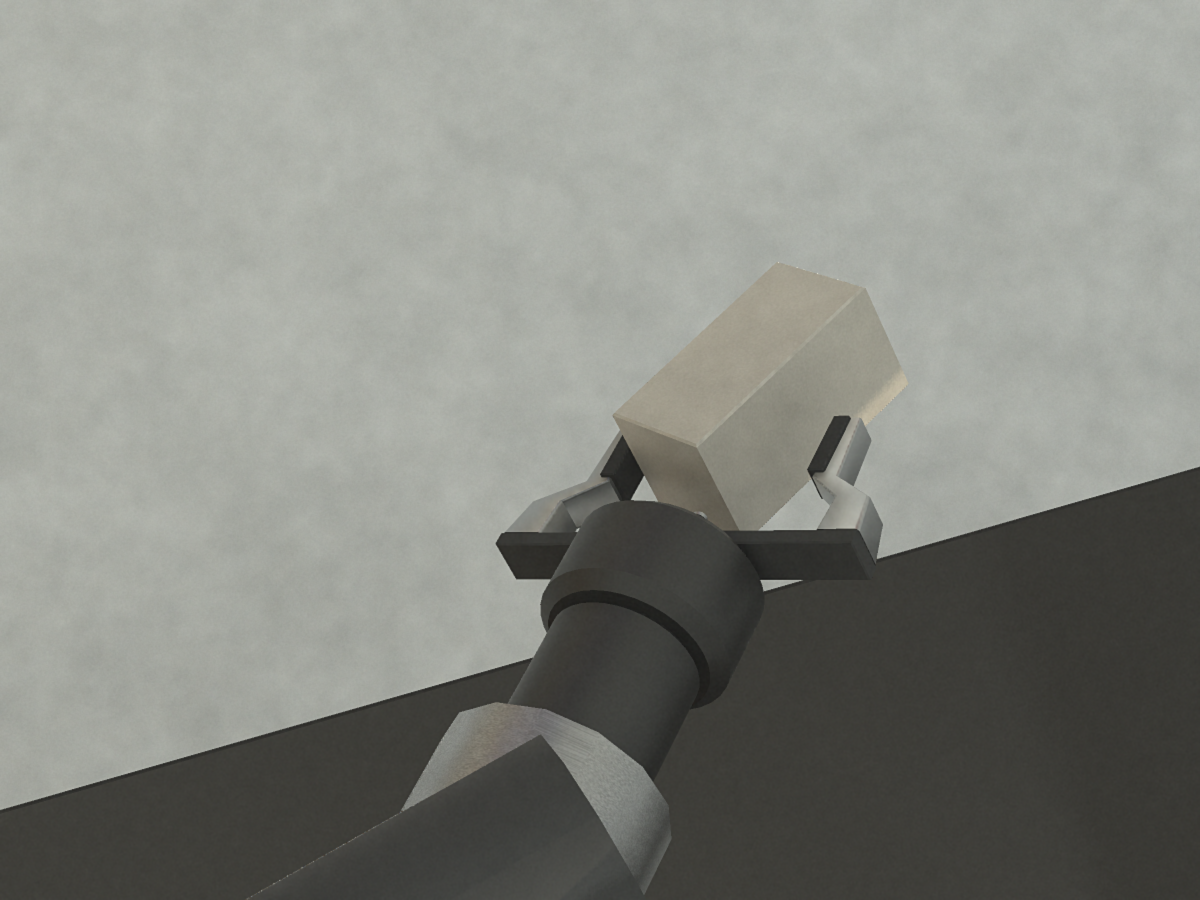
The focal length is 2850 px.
Camera-to-pixel (x=671, y=353) range?
=> 1.8 meters
how far away is the box near (x=760, y=396) from the camera in this shot
=> 0.9 meters
Which is at less depth: pixel (x=470, y=147) or pixel (x=628, y=451)?
=> pixel (x=628, y=451)
Which one is deeper in the image, pixel (x=1029, y=250) or pixel (x=683, y=397)?
=> pixel (x=1029, y=250)
Need depth of pixel (x=408, y=337) from the camera.
=> 1.8 meters
Estimate, in the real 3D scene, the distance from pixel (x=671, y=353) to the box near (x=760, y=396).
=> 0.8 meters
Distance, pixel (x=470, y=147) to pixel (x=628, y=451)?
=> 0.9 meters
